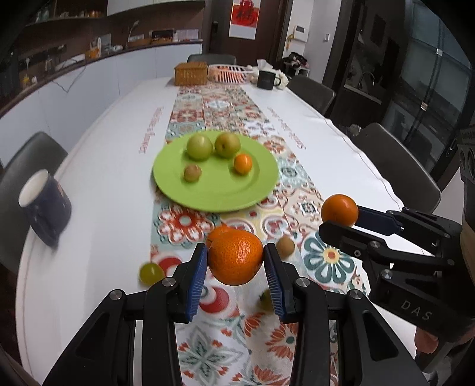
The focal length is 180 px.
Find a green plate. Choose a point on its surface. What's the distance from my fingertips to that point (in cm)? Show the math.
Where the fingertips would meet: at (235, 249), depth ≈ 13.1 cm
Green plate: at (220, 199), depth ≈ 26.1 cm
Forward = object depth − fingertip depth = 26.1 − 13.1 = 13.0 cm
Right of the fingertips ≈ -2.2 cm
Down from the fingertips ≈ -3.8 cm
Total distance = √(forward² + right² + down²) = √(13.0² + (-2.2)² + (-3.8)²) = 13.7 cm
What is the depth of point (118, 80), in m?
1.240
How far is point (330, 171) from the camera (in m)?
0.370
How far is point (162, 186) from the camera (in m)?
0.256
